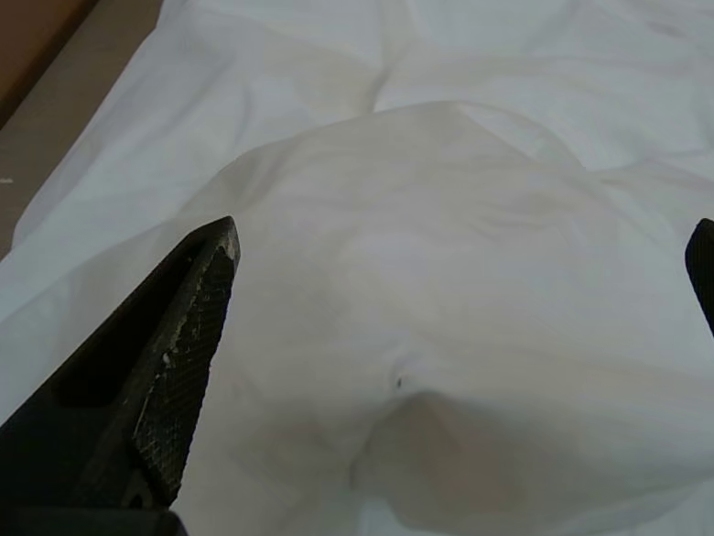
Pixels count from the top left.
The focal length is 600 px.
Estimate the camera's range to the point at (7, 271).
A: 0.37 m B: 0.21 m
A: 0.37 m
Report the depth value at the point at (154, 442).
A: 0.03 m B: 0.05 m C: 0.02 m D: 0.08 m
D: 0.08 m
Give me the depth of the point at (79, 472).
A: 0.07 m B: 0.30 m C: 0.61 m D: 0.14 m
A: 0.07 m
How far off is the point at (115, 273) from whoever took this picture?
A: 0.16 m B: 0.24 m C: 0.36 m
C: 0.36 m
